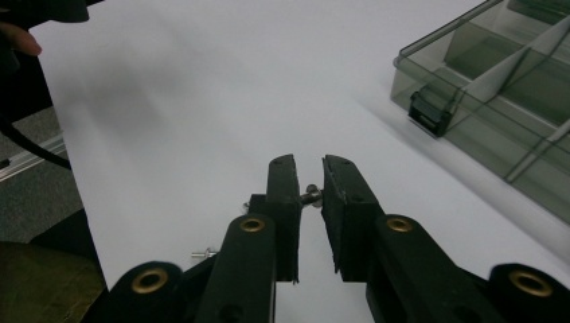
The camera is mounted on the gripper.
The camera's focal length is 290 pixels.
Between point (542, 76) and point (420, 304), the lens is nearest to point (420, 304).
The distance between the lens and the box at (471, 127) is 17.4 cm.
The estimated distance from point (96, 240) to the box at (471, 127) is 24.1 cm.
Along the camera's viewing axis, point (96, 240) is 18.3 cm out.
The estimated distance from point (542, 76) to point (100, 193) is 30.4 cm.
